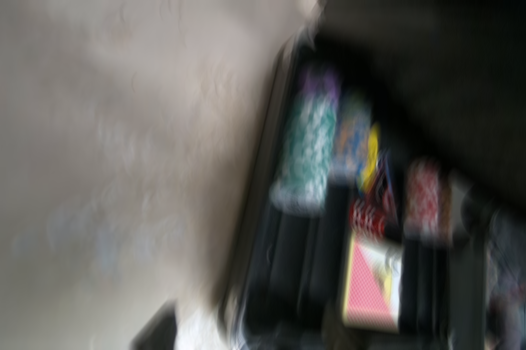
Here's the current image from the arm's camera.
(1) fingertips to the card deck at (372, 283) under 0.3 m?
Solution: yes
